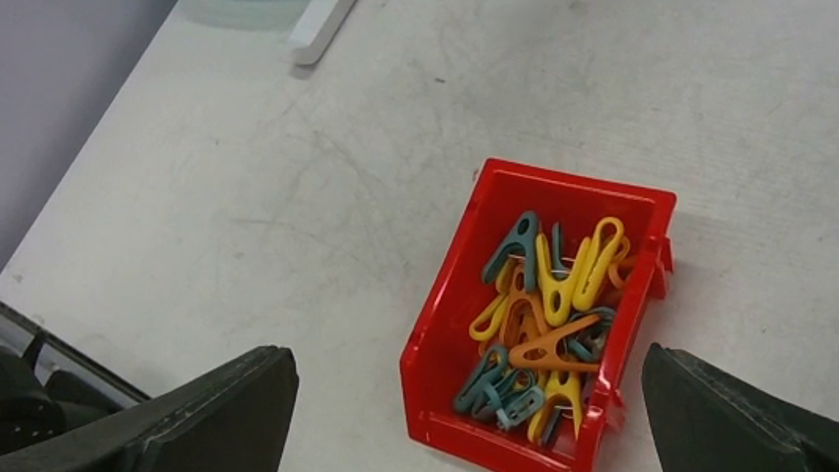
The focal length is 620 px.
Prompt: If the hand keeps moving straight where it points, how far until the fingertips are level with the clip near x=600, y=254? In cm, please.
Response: Roughly 17.0 centimeters.

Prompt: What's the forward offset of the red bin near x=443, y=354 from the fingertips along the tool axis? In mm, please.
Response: About 129 millimeters.

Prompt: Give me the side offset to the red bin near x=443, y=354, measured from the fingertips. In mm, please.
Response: Looks like 13 millimeters to the left.

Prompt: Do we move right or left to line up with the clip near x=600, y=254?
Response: Going by the photo, right.

